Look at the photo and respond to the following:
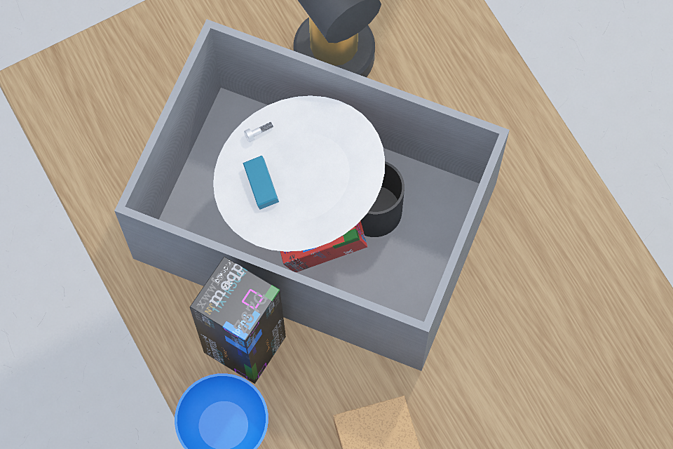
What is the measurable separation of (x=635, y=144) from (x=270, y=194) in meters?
1.264

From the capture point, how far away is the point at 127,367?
109.35 inches

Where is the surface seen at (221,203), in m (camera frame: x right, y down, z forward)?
(-0.134, -0.025, 1.838)

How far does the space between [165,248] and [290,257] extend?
0.146 meters

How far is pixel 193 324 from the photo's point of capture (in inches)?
75.45

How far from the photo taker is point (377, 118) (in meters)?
1.912

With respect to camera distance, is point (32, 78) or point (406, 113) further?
point (32, 78)

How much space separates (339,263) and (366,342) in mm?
116

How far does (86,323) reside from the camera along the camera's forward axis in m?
2.805

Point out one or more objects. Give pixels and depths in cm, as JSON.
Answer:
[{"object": "bolt", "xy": [256, 131], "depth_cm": 186.5}, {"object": "plate", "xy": [305, 173], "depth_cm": 184.6}]

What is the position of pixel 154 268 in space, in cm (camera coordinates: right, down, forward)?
(-22.3, 5.4, 194.1)

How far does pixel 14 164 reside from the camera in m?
2.908

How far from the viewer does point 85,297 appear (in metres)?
2.821

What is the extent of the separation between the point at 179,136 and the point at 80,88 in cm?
19.2

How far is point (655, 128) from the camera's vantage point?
2927 millimetres

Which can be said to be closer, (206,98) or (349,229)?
(349,229)

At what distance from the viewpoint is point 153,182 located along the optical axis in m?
1.871

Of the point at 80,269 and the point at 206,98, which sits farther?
the point at 80,269
